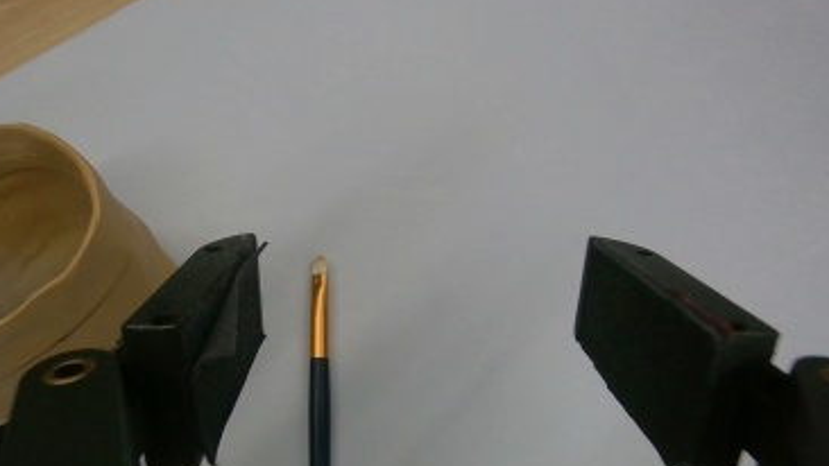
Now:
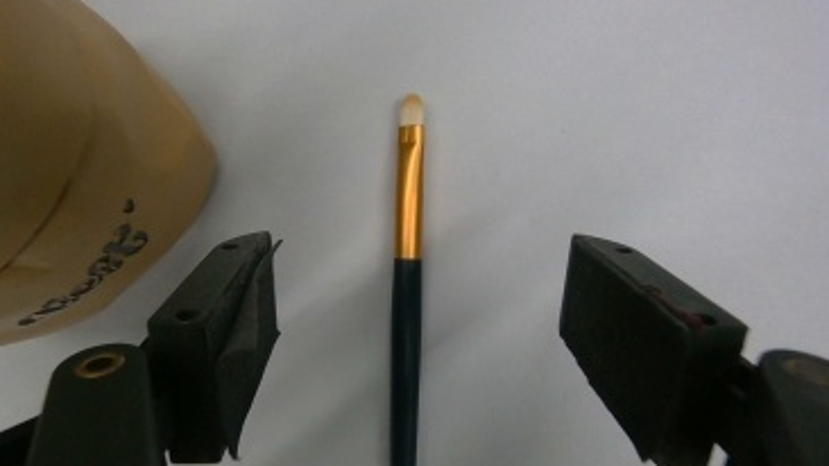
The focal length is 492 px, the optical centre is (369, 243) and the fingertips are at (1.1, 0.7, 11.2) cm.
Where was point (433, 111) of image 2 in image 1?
[333, 266]
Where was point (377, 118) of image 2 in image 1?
[298, 272]
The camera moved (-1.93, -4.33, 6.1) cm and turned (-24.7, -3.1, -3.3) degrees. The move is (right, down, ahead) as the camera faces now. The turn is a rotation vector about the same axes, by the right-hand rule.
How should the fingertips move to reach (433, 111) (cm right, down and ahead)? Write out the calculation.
In image 1: (333, 266)
Lens distortion: small
Without the rotation = (333, 266) rotated by (24.7, 3.1, 3.3) degrees = (363, 43)
Shift in x = 363 - 433 = -70 px
Pixels from centre = 363 - 369 = -6 px
Depth = (focal length * move right - pixels from centre * move ahead) / shift = (492 * (-1.93) - (-6) * 6.1) / (-70) = (-949.56 - (-36.6)) / (-70) = -912.96 / (-70) = 13.0 cm
Right of the camera = (x - centre x) * depth / focal length = (433 - 369) * 13.0 / 492 = 1.7 cm
Down from the camera = (y - centre y) * depth / focal length = (111 - 243) * 13.0 / 492 = -3.5 cm
From the fingertips = (right, down, depth) - fingertips = (1.7, -3.5, 13.0) - (1.1, 0.7, 11.2) = (0.6, -4.2, 1.8) cm
Between the fingers? no
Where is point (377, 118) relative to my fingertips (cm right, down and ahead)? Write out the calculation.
In image 1: (298, 272)
Lens distortion: small
Without the rotation = (298, 272) rotated by (24.7, 3.1, 3.3) degrees = (326, 48)
Shift in y = 48 - 118 = -70 px
Pixels from centre = 48 - 243 = -195 px
Depth = (focal length * move down - pixels from centre * move ahead) / shift = (492 * (-4.33) - (-195) * 6.1) / (-70) = (-2130.36 - (-1189.5)) / (-70) = -940.86 / (-70) = 13.4 cm
Right of the camera = (x - centre x) * depth / focal length = (377 - 369) * 13.4 / 492 = 0.2 cm
Down from the camera = (y - centre y) * depth / focal length = (118 - 243) * 13.4 / 492 = -3.4 cm
From the fingertips = (right, down, depth) - fingertips = (0.2, -3.4, 13.4) - (1.1, 0.7, 11.2) = (-0.9, -4.1, 2.2) cm
Between the fingers? no
